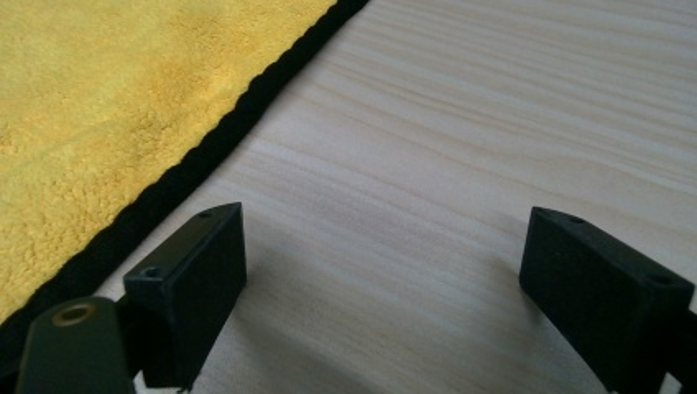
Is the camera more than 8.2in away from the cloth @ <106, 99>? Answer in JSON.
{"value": false}
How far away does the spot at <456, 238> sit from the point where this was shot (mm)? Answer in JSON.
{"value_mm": 109}
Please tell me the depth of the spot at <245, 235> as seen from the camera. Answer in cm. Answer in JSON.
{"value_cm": 10.9}
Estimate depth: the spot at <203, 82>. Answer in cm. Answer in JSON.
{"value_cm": 13.8}
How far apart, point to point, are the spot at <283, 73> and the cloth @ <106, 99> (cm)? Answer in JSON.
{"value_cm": 6.6}
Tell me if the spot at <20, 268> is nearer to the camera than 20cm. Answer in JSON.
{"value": true}
